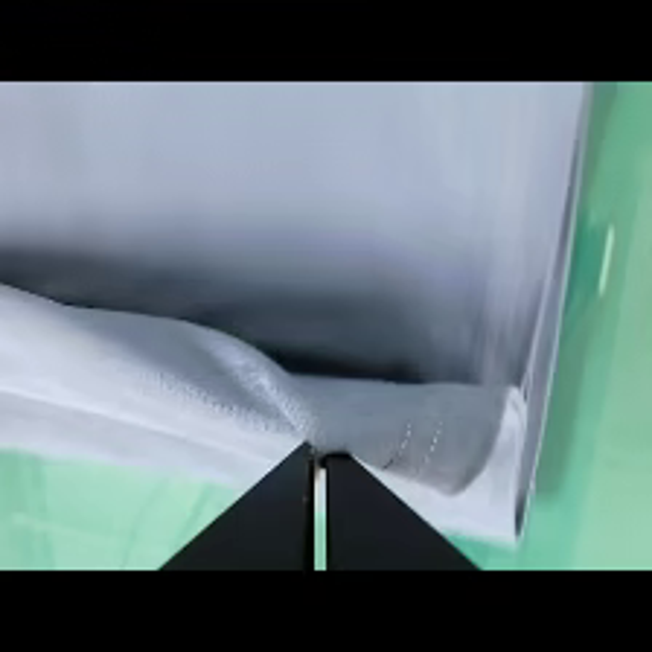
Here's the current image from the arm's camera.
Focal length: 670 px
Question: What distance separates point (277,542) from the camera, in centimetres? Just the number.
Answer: 11.3

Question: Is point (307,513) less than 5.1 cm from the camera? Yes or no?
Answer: No

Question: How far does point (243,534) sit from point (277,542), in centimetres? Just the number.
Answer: 0.7

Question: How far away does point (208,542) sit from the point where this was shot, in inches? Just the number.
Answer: 4.4

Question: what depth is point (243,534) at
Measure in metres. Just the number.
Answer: 0.116

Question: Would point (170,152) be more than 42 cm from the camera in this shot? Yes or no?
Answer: No

